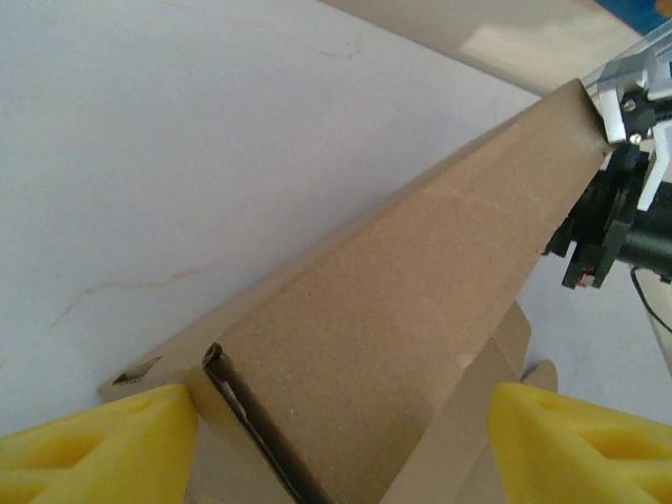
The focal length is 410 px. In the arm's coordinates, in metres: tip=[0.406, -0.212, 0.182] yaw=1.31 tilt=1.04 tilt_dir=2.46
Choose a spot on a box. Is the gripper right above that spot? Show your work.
Box: at (351, 347)
Spot straight below the gripper: (333, 406)
Error right in the picture ≈ 0.005 m
Error up in the picture ≈ 0.014 m
Picture right, in the arm's axes = (cos(yaw), sin(yaw)) = (cos(1.31), sin(1.31)) = (0.258, 0.966)
Picture up, in the arm's axes = (-sin(yaw), cos(yaw)) = (-0.966, 0.258)
Move = error right × picture right + error up × picture up = 0.005 × (0.258, 0.966) + 0.014 × (-0.966, 0.258) = (-0.012, 0.008) m
Target = tip + move = (0.406, -0.212) + (-0.012, 0.008) = (0.394, -0.204) m
Distance to move = √((-0.012)² + 0.008²) = 0.014 m
Lined up (within 0.02 m)? 0.014 < 0.02, so yes
